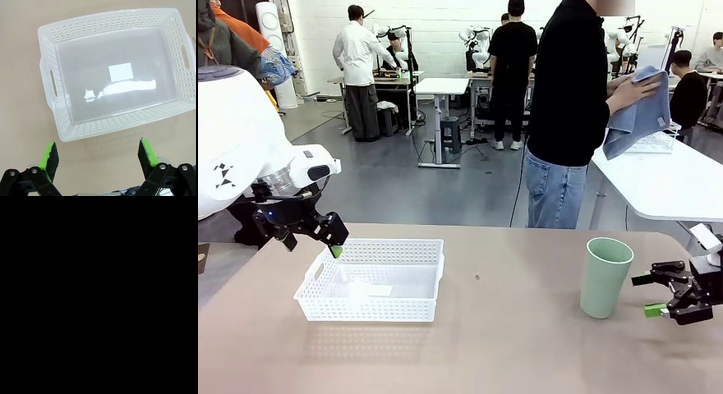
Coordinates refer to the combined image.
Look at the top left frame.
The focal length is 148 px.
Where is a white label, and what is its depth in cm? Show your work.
Pixel: (121, 73)
Edge pixels: (109, 74), (132, 70)
Size in pixels = √((132 - 109)² + (74 - 70)²) = 23 px
Physical size ≈ 5.1 cm
Distance = focal length × physical size / size in pixels = 148 × 5.1 / 23 = 32.8 cm
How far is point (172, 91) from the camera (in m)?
0.319
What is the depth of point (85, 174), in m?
0.331
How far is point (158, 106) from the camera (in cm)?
31.7
